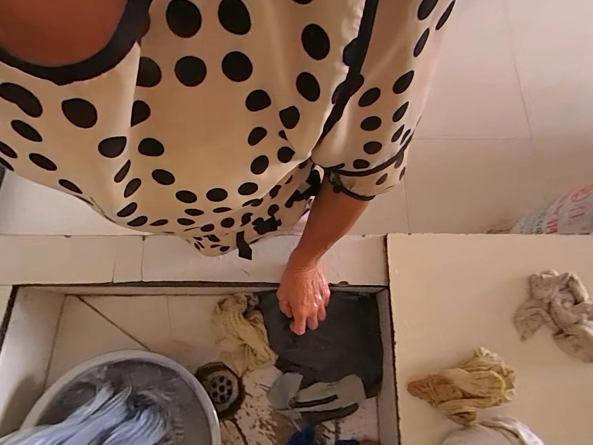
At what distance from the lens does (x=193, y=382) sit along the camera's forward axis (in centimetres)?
55.8

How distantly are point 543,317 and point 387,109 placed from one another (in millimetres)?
525

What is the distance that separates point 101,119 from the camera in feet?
0.503

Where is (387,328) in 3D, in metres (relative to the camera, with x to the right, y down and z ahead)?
(0.168, 0.196, 0.565)

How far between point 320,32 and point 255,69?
0.125 ft

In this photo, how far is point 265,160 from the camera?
231 mm

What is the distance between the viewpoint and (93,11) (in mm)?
125

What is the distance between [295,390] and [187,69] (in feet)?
2.041

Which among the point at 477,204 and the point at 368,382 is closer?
the point at 368,382

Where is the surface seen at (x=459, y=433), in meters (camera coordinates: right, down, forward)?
(0.234, 0.303, 0.440)

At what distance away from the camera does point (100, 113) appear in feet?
0.496

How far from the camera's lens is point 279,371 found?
634 millimetres

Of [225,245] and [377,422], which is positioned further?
[377,422]

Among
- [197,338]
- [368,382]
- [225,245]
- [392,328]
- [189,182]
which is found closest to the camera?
[189,182]

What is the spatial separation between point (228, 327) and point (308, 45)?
0.544 m

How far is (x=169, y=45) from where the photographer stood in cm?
14.9

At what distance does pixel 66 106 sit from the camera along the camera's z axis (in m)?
0.148

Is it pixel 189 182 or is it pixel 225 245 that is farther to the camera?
pixel 225 245

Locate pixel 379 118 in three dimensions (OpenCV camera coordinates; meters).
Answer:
(0.064, -0.080, 0.235)

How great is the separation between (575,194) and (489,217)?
418mm

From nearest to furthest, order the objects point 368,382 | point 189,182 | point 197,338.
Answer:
1. point 189,182
2. point 368,382
3. point 197,338

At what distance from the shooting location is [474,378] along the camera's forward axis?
1.507 ft

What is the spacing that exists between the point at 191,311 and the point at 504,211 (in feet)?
4.287
